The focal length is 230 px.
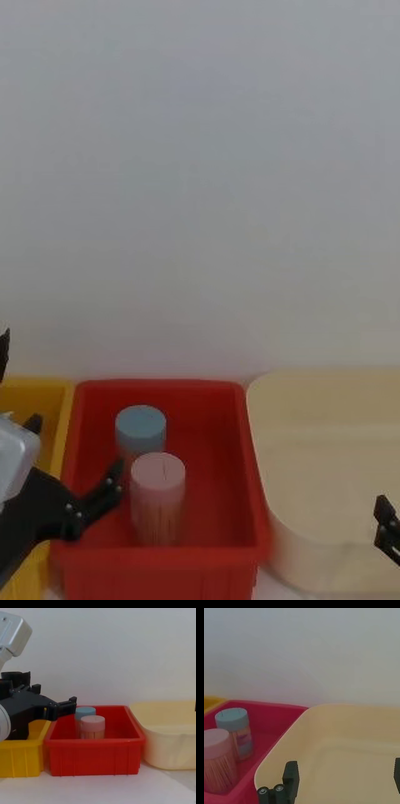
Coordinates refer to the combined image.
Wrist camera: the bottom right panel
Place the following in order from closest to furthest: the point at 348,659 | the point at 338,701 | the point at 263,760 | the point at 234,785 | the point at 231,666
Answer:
the point at 263,760, the point at 234,785, the point at 348,659, the point at 338,701, the point at 231,666

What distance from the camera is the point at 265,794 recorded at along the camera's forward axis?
0.468 feet

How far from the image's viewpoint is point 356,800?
1.016 ft

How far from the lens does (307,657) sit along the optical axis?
0.43m

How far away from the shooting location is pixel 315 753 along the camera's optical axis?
416 millimetres

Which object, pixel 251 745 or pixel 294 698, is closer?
pixel 251 745

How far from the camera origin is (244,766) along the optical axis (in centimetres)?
40.2

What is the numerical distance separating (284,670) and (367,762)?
231mm

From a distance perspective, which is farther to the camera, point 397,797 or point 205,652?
point 205,652

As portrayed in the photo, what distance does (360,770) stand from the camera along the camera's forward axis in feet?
1.20

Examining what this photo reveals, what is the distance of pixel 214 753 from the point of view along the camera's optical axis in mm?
320

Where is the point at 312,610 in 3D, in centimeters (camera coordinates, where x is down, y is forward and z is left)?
(-16.2, 39.7, -1.9)

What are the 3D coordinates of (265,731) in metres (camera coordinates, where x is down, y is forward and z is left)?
(0.052, 0.487, 0.073)

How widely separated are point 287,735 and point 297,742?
3.5 cm

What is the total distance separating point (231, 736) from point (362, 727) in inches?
8.93

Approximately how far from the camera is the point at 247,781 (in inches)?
10.50

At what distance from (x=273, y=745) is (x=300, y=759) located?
0.251 ft
